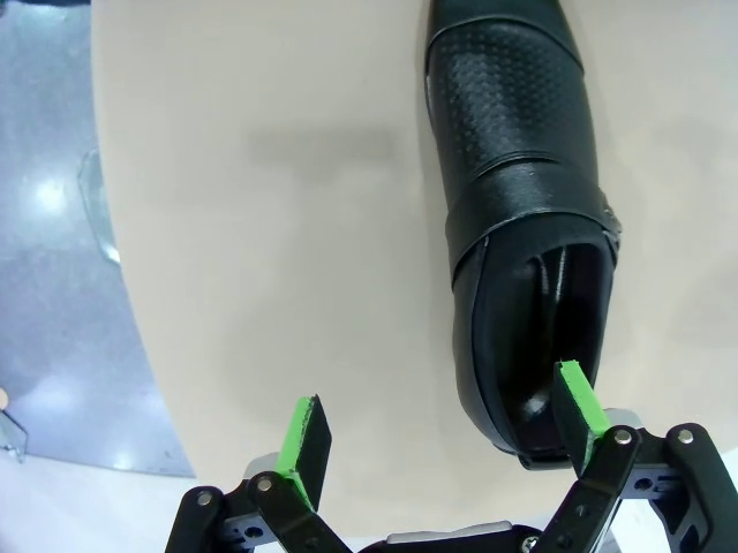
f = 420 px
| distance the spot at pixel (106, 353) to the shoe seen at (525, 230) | 158.5 cm |
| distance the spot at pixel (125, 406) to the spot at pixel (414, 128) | 164.2 cm |
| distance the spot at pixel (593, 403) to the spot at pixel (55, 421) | 211.3 cm |
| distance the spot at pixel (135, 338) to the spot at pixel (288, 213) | 133.1 cm |
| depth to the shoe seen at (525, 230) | 14.0 cm |
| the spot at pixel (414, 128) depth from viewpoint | 21.5 cm |
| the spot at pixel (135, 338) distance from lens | 129.0 cm |
